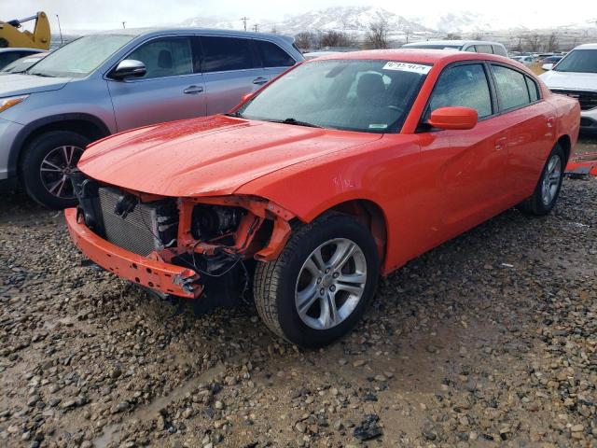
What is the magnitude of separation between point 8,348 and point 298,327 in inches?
65.8

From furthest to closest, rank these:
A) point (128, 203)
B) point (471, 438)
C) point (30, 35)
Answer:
point (30, 35) > point (128, 203) > point (471, 438)

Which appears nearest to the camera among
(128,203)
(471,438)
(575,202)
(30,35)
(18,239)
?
(471,438)

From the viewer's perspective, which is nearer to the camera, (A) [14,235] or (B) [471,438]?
(B) [471,438]

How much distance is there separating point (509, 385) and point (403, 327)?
705 mm

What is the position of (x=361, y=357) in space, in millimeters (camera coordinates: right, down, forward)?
(353, 751, 2787)

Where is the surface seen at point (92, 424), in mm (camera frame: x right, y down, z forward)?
(-952, 926, 2301)

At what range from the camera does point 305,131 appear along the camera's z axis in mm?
3189

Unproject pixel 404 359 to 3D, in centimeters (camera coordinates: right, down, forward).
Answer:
(59, 76, 277)

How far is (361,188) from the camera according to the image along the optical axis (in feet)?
8.87

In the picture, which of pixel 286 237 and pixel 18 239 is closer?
pixel 286 237

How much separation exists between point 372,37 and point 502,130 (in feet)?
190

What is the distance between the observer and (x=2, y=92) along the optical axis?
474cm

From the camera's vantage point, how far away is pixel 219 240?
2547 mm

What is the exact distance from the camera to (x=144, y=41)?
5504 mm

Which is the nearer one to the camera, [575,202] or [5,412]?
[5,412]

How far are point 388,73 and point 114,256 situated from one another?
86.8 inches

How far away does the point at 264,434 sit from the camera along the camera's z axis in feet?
7.40

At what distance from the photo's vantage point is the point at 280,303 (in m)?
2.53

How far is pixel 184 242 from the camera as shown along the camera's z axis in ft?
8.21

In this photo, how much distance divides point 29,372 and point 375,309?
6.71 feet

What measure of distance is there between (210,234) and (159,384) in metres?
0.81

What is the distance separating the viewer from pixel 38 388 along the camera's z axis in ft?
8.28
